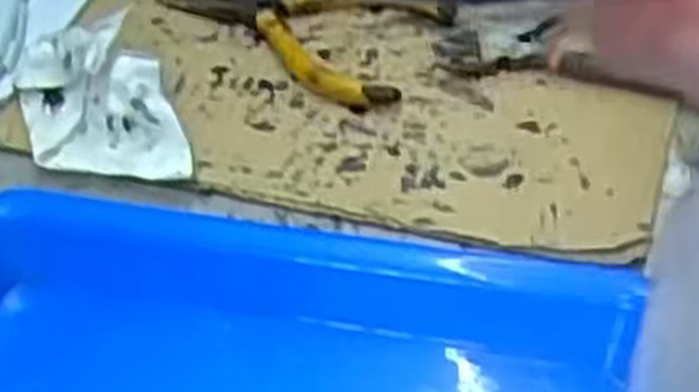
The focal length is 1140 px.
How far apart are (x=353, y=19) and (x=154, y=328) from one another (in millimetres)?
170

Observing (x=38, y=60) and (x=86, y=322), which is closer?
(x=86, y=322)

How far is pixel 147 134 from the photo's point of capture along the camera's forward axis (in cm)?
43.0

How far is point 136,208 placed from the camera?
38.3cm

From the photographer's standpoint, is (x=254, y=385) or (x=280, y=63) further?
(x=280, y=63)

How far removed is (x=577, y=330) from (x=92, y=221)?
0.16m

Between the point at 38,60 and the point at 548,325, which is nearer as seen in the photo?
the point at 548,325

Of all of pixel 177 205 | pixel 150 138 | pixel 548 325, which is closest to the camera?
pixel 548 325

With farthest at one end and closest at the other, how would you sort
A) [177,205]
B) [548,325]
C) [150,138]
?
[150,138]
[177,205]
[548,325]

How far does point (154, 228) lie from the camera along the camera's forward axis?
1.251 feet

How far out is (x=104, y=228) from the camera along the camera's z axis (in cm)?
38.4

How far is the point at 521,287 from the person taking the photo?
34.8cm

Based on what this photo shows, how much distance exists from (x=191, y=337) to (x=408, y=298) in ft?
0.23

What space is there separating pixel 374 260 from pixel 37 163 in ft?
0.49

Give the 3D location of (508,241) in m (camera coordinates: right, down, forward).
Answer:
(0.054, 0.016, 0.389)

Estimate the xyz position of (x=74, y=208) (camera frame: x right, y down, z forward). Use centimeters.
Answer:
(-9.3, 0.4, 38.7)

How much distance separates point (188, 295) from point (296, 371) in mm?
46

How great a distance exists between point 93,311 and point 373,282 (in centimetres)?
9.3

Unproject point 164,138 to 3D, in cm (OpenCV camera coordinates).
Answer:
(-6.9, -2.2, 42.4)

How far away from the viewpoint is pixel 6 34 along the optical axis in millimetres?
479

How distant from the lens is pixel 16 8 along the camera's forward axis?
0.51 m

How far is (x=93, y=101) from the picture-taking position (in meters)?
0.45

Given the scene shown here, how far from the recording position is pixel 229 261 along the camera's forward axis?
1.216 ft
